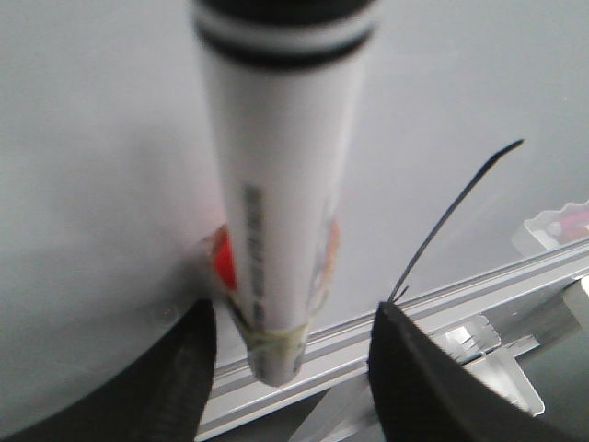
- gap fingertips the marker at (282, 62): 0.077 meters
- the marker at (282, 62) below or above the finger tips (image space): above
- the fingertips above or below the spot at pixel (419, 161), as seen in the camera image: below
